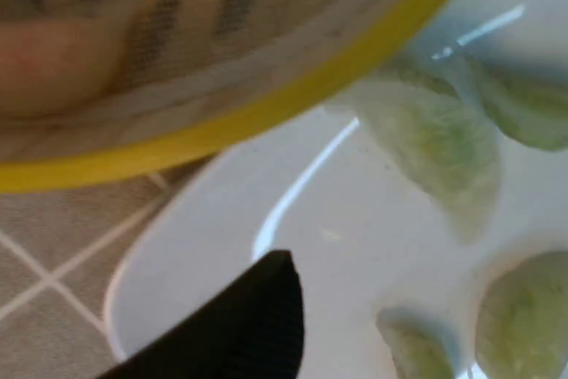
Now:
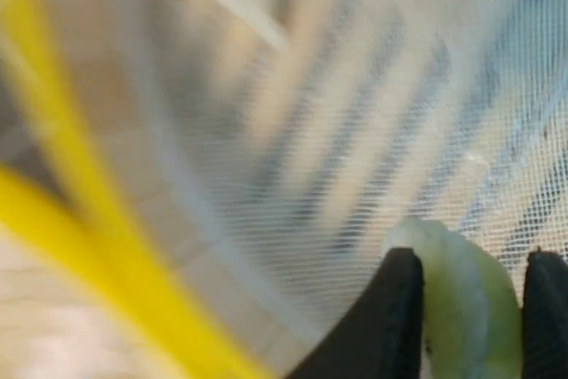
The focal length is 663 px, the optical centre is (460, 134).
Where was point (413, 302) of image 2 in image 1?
on the gripper
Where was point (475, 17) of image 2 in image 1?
out of view
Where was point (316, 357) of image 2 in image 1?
on the gripper
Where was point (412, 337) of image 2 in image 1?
on the gripper
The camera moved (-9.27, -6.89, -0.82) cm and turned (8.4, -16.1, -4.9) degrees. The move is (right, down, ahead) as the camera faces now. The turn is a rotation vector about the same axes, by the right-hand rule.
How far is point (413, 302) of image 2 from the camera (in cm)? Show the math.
In image 1: it moves with the camera, so can't triangulate
Depth by eye: about 9.7 cm
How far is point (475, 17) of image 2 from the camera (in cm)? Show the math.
In image 1: out of view, so can't triangulate
Depth by eye: about 17.4 cm
